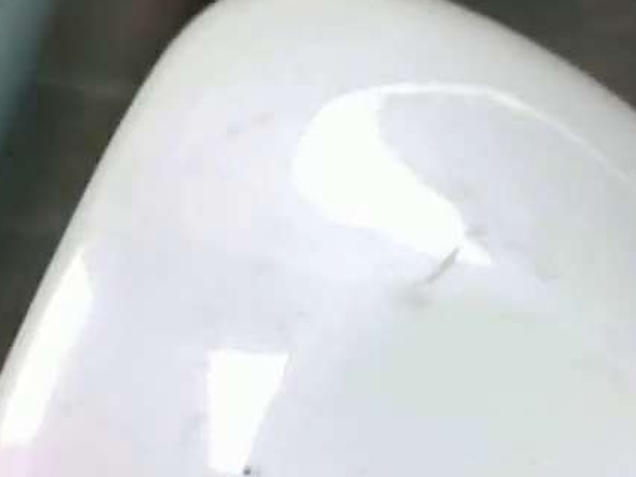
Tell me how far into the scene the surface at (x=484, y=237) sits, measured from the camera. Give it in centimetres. 14.7 cm.
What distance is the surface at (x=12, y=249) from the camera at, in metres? 0.407 m.
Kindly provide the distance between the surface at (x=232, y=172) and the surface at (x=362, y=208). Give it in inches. 0.7 in.
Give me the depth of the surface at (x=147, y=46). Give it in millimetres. 414 mm.
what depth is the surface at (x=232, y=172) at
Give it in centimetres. 16.5 cm.
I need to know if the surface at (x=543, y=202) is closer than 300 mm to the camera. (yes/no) Yes.
